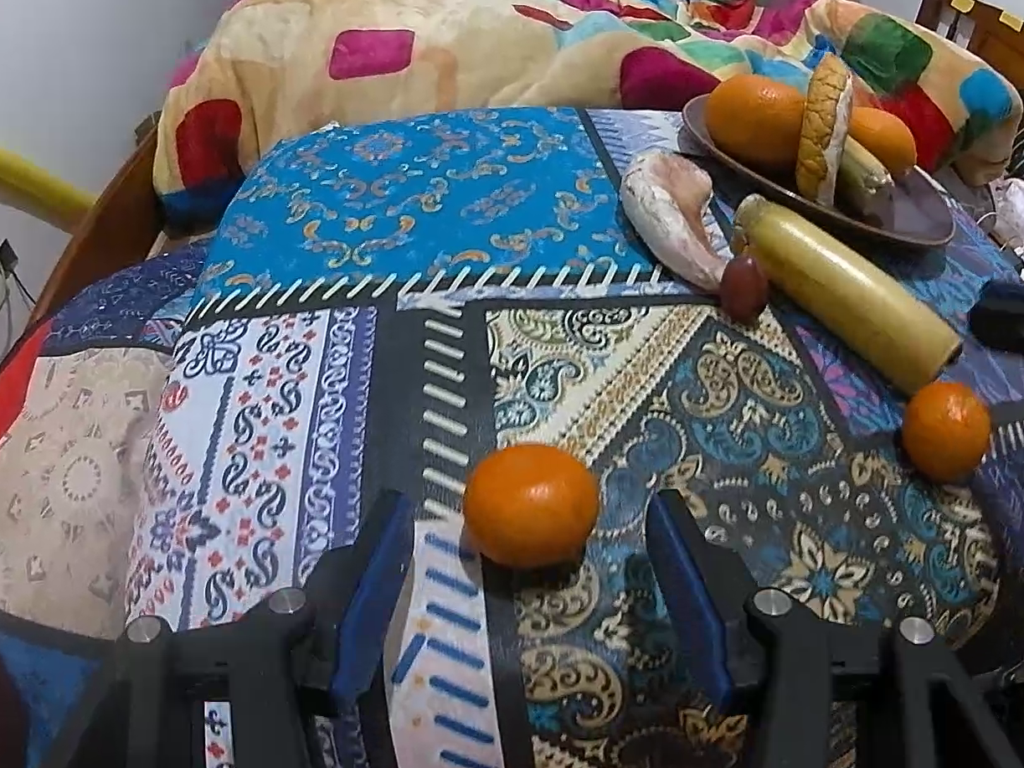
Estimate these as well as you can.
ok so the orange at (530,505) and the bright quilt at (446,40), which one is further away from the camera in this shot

Between the bright quilt at (446,40) and the orange at (530,505), the one that lies farther from the camera is the bright quilt.

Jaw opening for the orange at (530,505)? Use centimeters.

The real-world width of the orange at (530,505) is close to 3 cm.

